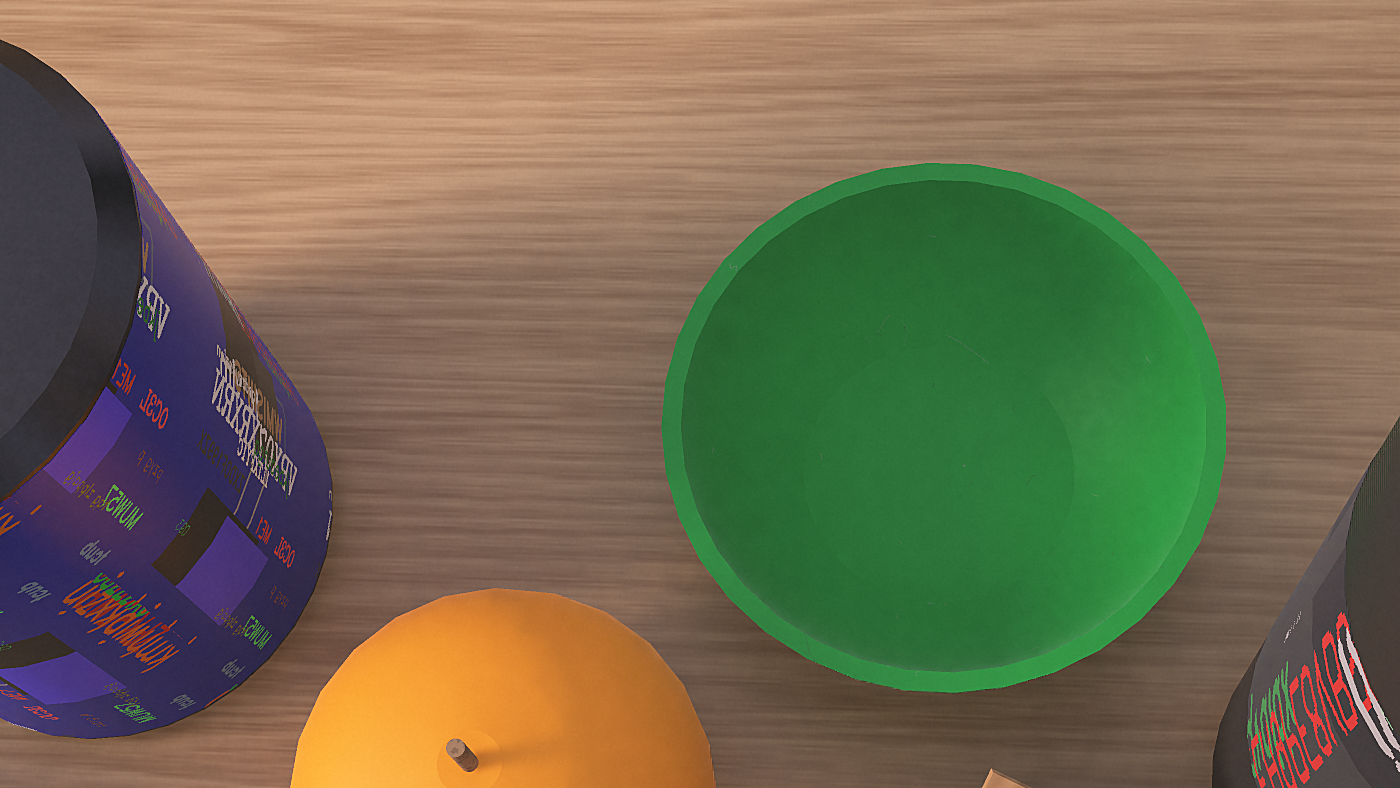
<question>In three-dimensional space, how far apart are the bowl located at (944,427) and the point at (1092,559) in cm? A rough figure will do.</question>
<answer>3 centimetres</answer>
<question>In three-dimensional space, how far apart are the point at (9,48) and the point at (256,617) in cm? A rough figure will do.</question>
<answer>10 centimetres</answer>
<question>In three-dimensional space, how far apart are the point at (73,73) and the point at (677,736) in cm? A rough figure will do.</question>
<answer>18 centimetres</answer>
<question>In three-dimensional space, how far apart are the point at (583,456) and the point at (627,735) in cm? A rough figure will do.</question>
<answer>8 centimetres</answer>
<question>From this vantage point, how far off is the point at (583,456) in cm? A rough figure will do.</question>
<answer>38 centimetres</answer>
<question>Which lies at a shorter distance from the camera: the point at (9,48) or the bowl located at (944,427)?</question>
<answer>the point at (9,48)</answer>
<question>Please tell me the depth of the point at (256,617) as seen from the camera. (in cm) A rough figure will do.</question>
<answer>35 centimetres</answer>
